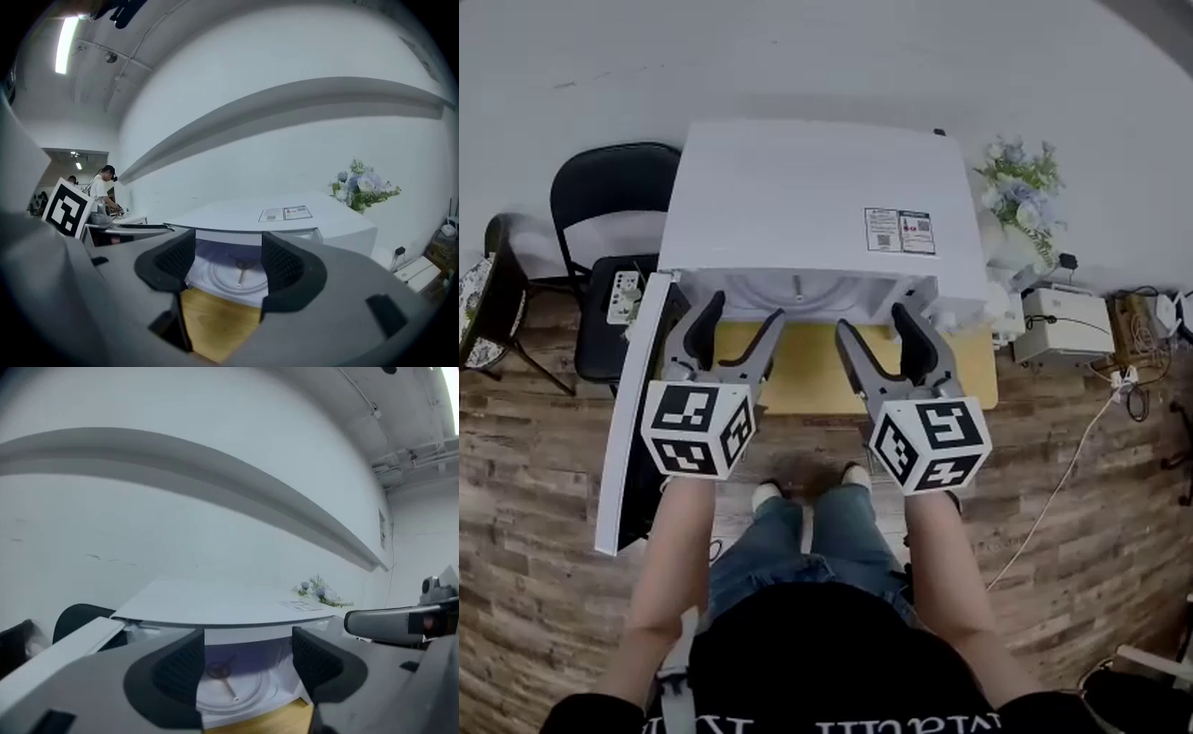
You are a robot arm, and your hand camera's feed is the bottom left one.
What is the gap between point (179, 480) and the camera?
58.6cm

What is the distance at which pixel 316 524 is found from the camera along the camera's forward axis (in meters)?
0.859

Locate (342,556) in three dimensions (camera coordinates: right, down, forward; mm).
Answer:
(1029, 36, 989)

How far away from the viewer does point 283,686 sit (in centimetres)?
21.1

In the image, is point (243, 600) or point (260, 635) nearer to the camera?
point (260, 635)

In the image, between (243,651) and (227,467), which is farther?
(227,467)

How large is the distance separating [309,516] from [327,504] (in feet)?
0.468

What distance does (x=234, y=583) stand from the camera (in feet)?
2.105

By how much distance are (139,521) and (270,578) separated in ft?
2.265

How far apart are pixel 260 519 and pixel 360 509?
1062mm

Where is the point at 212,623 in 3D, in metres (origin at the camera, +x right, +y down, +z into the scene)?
(-0.019, 0.079, 0.135)

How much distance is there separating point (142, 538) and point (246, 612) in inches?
21.11

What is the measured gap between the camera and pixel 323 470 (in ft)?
2.330

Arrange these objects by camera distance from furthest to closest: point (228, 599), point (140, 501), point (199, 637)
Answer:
1. point (140, 501)
2. point (228, 599)
3. point (199, 637)

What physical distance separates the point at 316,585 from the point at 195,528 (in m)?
0.556

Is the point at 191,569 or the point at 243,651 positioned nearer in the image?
the point at 243,651

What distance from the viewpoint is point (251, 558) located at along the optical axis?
67.9 cm

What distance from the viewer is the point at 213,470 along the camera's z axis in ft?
2.001

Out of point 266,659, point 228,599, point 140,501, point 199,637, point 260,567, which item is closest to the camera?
point 199,637

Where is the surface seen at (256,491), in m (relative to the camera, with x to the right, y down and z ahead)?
(0.143, -0.326, 0.705)

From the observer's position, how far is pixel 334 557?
939mm

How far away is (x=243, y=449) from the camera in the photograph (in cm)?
51.8

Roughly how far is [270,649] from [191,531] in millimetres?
539
